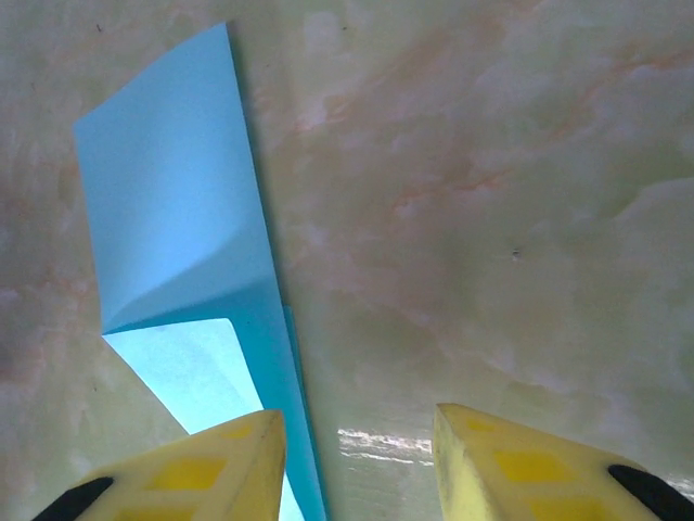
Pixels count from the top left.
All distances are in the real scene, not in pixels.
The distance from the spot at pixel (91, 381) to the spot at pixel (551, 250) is 8.0 inches.
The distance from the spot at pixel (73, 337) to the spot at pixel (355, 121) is 6.7 inches.
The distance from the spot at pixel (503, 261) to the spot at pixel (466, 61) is 2.3 inches.
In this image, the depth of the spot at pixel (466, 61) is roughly 4.7 inches.
